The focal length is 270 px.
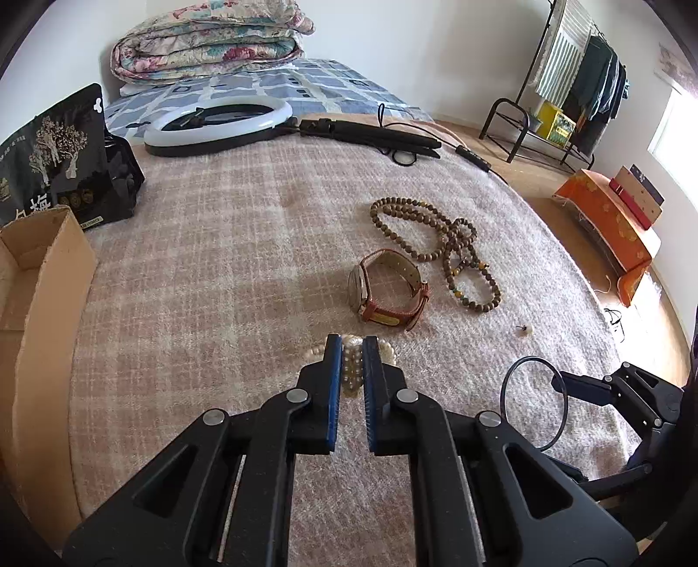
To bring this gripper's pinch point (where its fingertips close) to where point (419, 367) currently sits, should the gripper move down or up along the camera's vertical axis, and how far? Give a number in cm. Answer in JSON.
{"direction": "down", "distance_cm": 2.6}

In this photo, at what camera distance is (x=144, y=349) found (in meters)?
0.136

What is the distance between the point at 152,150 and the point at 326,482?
0.420 meters

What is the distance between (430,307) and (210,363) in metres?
0.160

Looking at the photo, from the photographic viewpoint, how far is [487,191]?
13.44 inches

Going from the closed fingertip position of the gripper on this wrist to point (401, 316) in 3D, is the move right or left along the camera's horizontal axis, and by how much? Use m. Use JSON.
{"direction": "right", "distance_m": 0.034}

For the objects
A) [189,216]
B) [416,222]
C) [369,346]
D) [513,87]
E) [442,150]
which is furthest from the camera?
[513,87]

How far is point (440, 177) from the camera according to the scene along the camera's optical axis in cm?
33.6

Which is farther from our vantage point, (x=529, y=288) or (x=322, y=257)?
(x=529, y=288)

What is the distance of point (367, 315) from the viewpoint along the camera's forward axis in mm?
175

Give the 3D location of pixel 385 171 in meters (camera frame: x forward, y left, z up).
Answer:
(0.316, -0.044, 0.128)

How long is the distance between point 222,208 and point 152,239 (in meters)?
0.074

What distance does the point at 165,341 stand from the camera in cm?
14.3

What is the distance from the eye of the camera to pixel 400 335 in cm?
17.9

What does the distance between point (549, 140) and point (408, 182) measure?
2.007m

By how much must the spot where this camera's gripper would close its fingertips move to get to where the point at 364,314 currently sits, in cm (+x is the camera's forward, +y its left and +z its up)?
(4.4, -1.0, 0.9)

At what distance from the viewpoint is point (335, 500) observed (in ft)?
0.352

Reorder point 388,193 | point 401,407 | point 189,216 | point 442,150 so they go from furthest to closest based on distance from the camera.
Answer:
point 442,150 → point 388,193 → point 189,216 → point 401,407

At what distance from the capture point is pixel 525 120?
1.214m

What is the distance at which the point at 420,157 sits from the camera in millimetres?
369

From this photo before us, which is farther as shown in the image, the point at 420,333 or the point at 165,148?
the point at 165,148

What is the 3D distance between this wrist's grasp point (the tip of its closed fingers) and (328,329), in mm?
45

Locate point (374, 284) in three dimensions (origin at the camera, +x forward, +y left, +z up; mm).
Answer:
(203, -18, -7)

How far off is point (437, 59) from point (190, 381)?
1.926m

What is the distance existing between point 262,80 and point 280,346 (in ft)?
2.674

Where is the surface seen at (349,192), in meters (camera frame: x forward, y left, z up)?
(0.274, 0.000, 0.086)

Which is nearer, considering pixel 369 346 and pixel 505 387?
pixel 369 346
